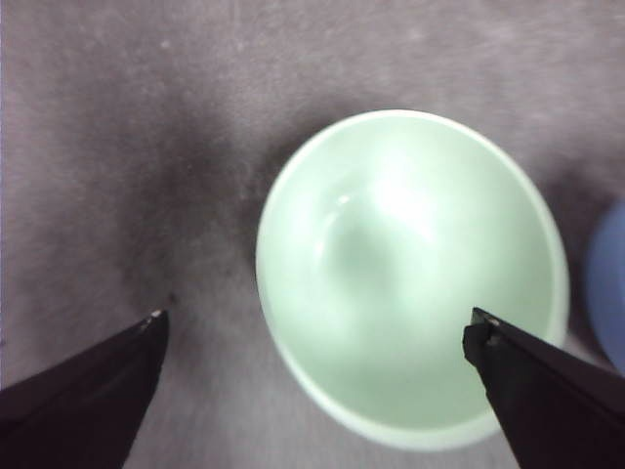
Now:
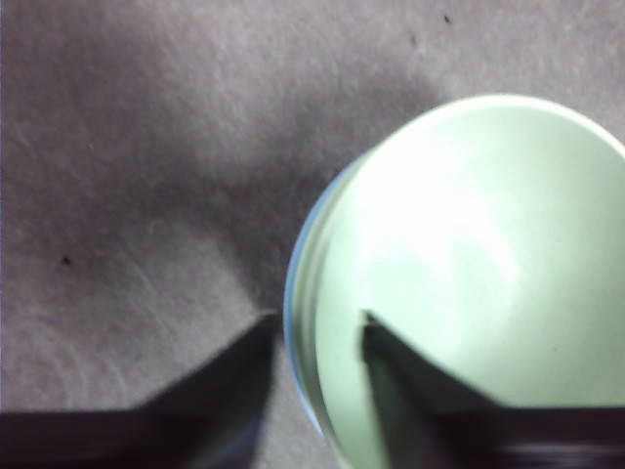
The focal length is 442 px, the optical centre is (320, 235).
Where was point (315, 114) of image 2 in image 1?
[596, 152]
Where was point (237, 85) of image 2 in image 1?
[547, 119]
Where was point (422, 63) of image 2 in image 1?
out of view
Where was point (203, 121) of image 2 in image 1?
[523, 136]
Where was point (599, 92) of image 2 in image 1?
out of view
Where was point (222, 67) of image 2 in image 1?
[539, 105]
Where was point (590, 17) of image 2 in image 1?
out of view
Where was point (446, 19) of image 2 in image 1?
out of view
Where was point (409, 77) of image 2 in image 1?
out of view
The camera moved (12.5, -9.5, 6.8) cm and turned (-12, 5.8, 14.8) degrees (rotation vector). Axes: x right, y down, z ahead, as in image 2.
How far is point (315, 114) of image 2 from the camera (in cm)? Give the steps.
Same point in image 1: (596, 152)
Lens distortion: small
With the camera's turn undone = (596, 152) rotated by (12, -5.8, -14.8) degrees = (514, -7)
Shift in x = 514 − 315 = 199 px
Pixels from centre = 514 − 320 = 194 px
Depth = (focal length × move right − pixels from centre × move ahead) / shift = (442 × 12.5 − 194 × 6.8) / 199 = (5525 − 1319.2) / 199 = 4205.8 / 199 = 21.1 cm
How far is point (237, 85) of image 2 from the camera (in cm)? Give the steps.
Same point in image 1: (547, 119)
Lens distortion: small
With the camera's turn undone = (547, 119) rotated by (12, -5.8, -14.8) degrees = (461, -32)
Shift in x = 461 − 237 = 224 px
Pixels from centre = 461 − 320 = 141 px
Depth = (focal length × move right − pixels from centre × move ahead) / shift = (442 × 12.5 − 141 × 6.8) / 224 = (5525 − 958.8) / 224 = 4566.2 / 224 = 20.4 cm
